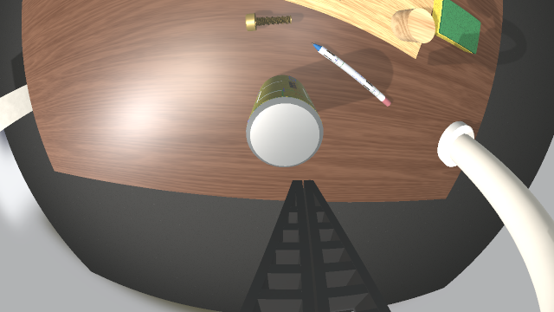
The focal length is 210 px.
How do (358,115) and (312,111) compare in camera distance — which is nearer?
(312,111)

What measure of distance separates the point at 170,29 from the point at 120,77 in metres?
0.118

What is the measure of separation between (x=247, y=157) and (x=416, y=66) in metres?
0.300

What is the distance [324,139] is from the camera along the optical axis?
30.9 centimetres

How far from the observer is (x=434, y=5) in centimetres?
18.4

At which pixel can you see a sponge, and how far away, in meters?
(456, 25), 0.176 meters

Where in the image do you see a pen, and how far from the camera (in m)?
(352, 73), 0.247 m

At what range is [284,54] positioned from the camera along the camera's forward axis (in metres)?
0.246

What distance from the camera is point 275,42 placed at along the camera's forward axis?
238 millimetres

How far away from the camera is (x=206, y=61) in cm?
24.9

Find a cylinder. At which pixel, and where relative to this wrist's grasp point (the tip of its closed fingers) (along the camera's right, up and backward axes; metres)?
(413,25), offset (0.149, 0.173, -0.071)

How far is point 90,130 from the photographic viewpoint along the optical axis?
0.297 meters

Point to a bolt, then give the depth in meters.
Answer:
(257, 22), 0.212 meters

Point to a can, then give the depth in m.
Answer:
[284, 124], 0.166 m

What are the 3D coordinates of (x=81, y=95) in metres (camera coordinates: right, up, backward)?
(-0.368, 0.113, -0.259)

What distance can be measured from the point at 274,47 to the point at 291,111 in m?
0.132

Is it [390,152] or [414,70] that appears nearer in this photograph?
[414,70]

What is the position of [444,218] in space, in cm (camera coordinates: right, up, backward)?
(194.7, -73.0, -180.3)

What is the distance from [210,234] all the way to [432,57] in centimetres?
203.9

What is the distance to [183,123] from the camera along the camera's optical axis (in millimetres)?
295

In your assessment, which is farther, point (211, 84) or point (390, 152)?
point (390, 152)

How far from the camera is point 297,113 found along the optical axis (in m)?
0.162
